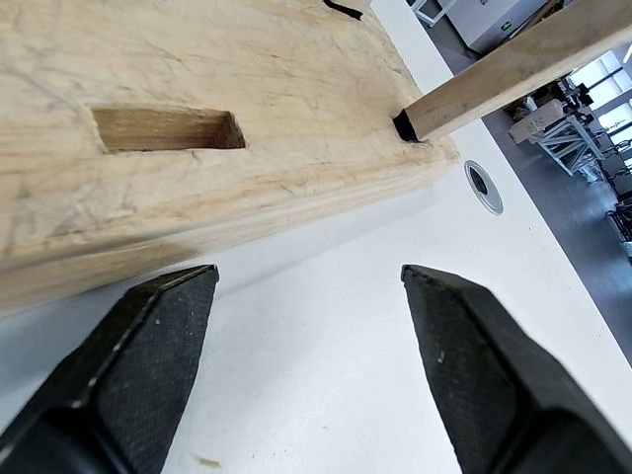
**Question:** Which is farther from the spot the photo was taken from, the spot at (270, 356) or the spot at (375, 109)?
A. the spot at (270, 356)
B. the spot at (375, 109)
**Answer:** B. the spot at (375, 109)

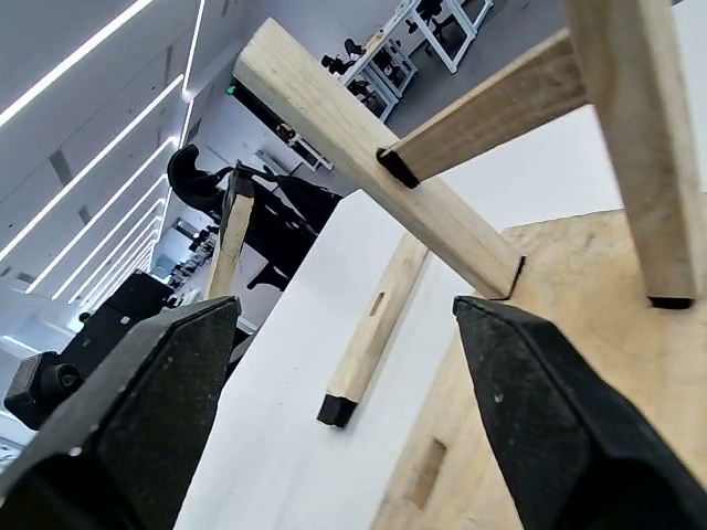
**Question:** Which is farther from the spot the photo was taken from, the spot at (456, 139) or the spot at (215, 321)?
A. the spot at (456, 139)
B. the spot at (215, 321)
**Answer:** A. the spot at (456, 139)

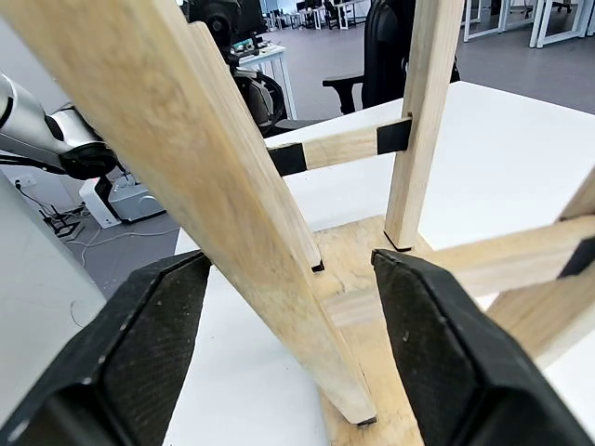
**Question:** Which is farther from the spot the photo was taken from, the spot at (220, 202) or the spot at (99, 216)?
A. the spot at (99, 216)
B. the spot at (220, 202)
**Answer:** A. the spot at (99, 216)

